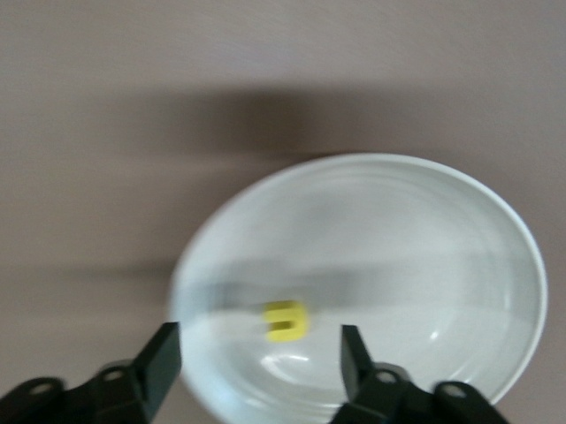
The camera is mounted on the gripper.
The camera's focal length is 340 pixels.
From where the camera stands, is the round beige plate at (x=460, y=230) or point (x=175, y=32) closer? point (x=175, y=32)
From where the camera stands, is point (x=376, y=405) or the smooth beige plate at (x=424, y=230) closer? point (x=376, y=405)
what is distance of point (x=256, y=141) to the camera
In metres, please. 0.172 metres
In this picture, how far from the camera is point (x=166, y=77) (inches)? 6.4 inches
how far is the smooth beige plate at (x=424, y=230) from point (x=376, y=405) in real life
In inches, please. 4.4 inches
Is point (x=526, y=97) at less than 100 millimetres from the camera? no
